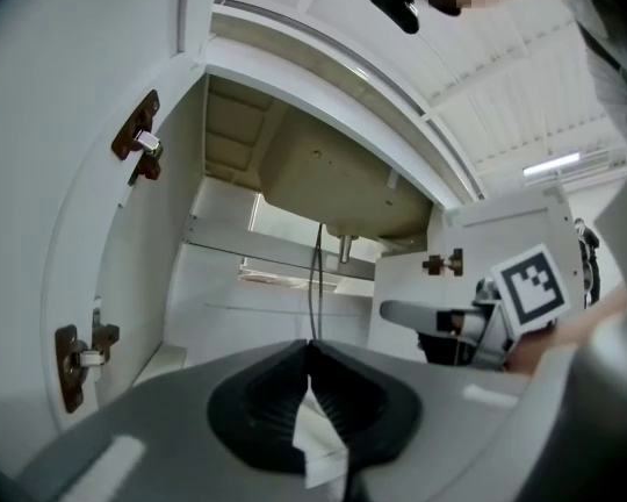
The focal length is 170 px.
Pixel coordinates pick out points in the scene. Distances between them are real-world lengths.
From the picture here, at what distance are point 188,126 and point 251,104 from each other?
0.126 meters

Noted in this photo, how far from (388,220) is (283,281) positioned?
1.656 ft

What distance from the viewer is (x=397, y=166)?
28.0 centimetres

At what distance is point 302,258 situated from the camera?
62.4cm

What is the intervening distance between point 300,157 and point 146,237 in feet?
0.945

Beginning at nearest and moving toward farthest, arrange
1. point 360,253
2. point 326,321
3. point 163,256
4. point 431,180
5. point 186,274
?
point 163,256 → point 431,180 → point 186,274 → point 326,321 → point 360,253

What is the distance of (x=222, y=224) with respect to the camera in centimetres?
50.5

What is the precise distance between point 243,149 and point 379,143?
0.327 m

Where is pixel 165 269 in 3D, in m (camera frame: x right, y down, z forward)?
(-0.342, 0.042, 0.327)

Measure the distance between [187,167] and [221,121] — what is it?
12.6 cm

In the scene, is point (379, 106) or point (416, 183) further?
point (416, 183)

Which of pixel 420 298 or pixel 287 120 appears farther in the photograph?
pixel 420 298

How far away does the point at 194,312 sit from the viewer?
0.459 metres

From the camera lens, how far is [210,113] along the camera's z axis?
0.276 m

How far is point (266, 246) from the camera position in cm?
56.5

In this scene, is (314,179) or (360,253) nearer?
(314,179)

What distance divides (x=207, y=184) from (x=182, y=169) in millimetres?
265

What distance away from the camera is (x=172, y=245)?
0.349 meters

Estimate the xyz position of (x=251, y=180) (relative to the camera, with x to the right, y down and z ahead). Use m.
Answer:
(-0.201, -0.232, 0.529)

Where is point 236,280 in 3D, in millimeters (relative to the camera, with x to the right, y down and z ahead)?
(-253, 98, 538)

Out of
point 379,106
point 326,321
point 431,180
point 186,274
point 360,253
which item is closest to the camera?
point 379,106

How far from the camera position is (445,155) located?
334 millimetres

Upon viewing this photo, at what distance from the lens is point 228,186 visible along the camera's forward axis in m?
0.545
